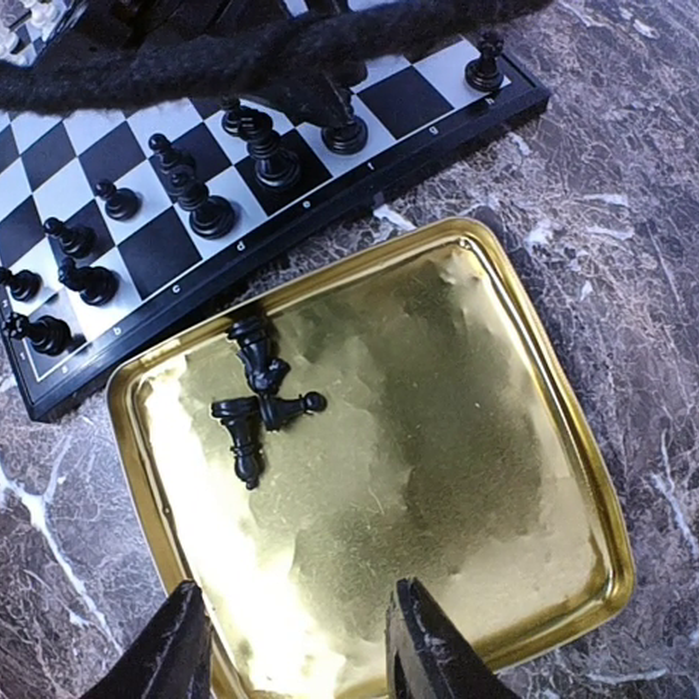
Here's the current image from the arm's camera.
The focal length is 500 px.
fingertip move to the black pawn at (24, 284): Left by 12.9 cm / up by 2.5 cm / forward by 14.0 cm
fingertip move to the board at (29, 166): Left by 14.6 cm / up by 7.7 cm / forward by 19.0 cm
fingers to the gold tray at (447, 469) forward along the gripper's axis: 8.3 cm
